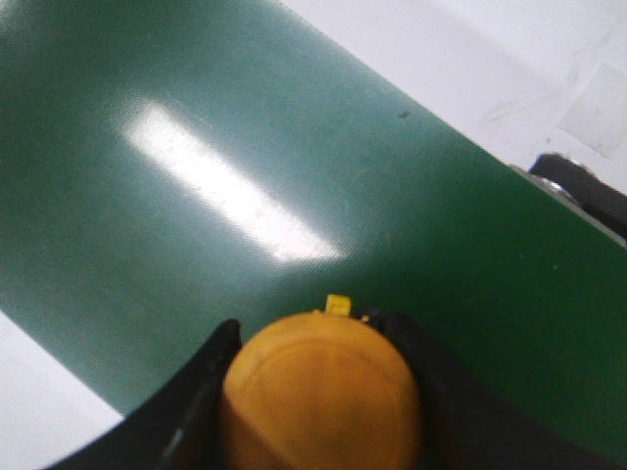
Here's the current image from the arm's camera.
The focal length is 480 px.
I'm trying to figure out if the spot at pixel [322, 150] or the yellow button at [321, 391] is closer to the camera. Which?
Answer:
the yellow button at [321, 391]
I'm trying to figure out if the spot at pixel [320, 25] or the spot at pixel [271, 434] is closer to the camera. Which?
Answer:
the spot at pixel [271, 434]
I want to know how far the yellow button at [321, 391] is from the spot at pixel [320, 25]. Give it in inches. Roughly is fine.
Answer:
approximately 8 inches
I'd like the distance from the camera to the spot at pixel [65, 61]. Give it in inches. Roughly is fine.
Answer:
approximately 7 inches
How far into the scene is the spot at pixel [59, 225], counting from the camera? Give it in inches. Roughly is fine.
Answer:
approximately 7 inches
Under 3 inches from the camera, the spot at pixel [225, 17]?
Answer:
no
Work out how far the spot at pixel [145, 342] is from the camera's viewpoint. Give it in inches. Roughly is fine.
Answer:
approximately 6 inches
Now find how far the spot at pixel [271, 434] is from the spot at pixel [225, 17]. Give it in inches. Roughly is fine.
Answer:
approximately 6 inches
